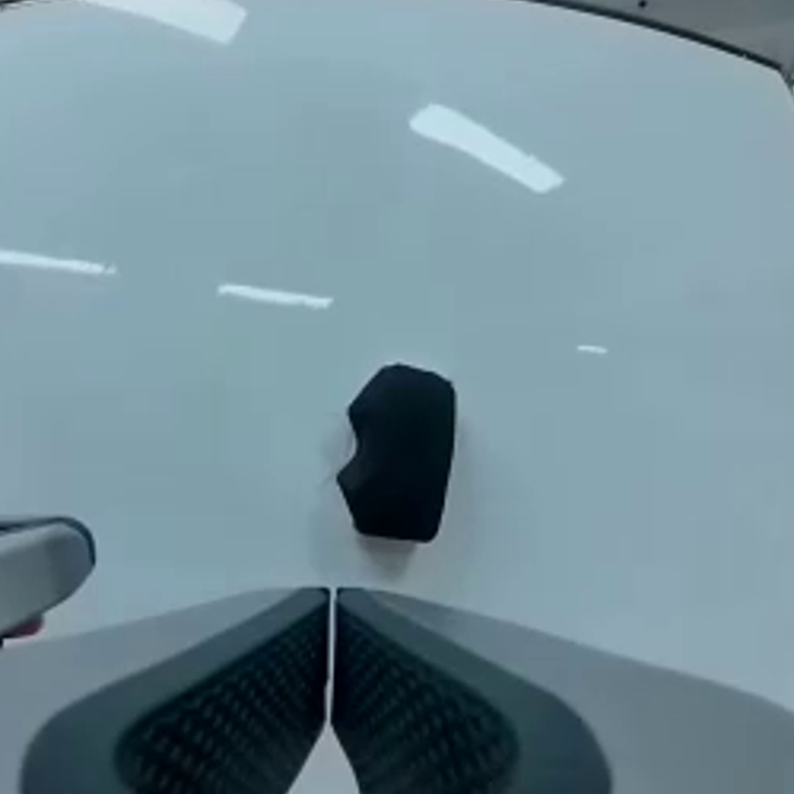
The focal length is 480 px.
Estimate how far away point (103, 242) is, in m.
0.379
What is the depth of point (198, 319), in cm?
36.8
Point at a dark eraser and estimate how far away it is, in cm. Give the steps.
Location: (398, 455)
Edge pixels: (384, 537), (411, 367)
Apparent span = sqrt((411 - 384)**2 + (537 - 367)**2) = 172 px
Actual span ~ 11.9 cm
Depth = focal length * actual span / apparent span = 480 * 11.9 / 172 = 33.2 cm
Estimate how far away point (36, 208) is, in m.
0.382
